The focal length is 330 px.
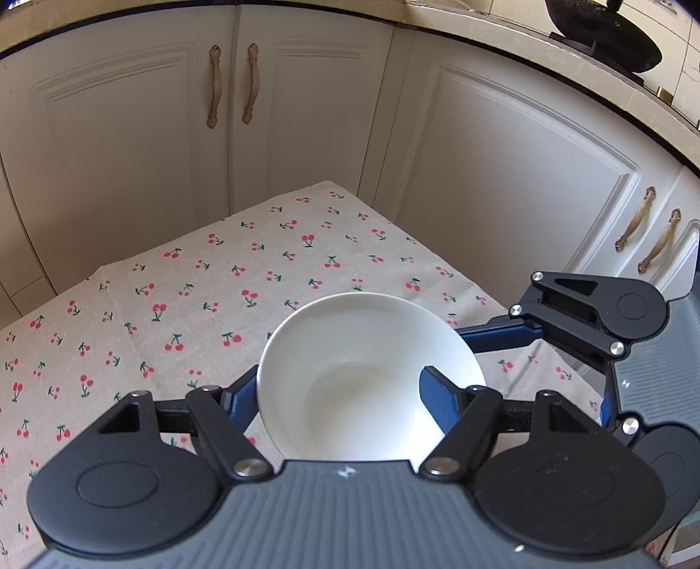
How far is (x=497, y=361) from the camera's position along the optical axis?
240 mm

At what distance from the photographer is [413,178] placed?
0.715 m

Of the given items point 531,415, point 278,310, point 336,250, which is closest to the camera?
point 531,415

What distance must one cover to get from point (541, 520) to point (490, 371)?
0.209 m

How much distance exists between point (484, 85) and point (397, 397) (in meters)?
0.597

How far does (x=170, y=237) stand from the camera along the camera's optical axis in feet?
1.729

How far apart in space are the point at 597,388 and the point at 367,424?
691 mm

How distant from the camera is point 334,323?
16.7cm

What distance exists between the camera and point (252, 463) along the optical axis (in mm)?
61

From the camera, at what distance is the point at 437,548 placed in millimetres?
39

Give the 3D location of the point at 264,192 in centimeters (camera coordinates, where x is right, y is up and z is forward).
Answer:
(-16.6, 20.6, 62.7)

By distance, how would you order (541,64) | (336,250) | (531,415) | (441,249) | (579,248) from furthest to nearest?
(441,249) > (579,248) > (541,64) > (336,250) > (531,415)

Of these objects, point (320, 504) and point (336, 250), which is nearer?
point (320, 504)

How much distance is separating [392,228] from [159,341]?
0.815 feet

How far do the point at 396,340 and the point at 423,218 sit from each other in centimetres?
63.0

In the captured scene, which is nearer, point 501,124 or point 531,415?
point 531,415

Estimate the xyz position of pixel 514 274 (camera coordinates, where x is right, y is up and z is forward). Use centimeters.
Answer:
(35.9, 4.2, 63.5)

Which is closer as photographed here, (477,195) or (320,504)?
(320,504)

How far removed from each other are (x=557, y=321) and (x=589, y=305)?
20mm

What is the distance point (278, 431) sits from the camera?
0.402 feet

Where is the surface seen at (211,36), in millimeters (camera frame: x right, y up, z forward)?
(-197, 377, 334)

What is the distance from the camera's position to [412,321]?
0.174 metres

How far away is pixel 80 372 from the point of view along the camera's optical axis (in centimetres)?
17.1
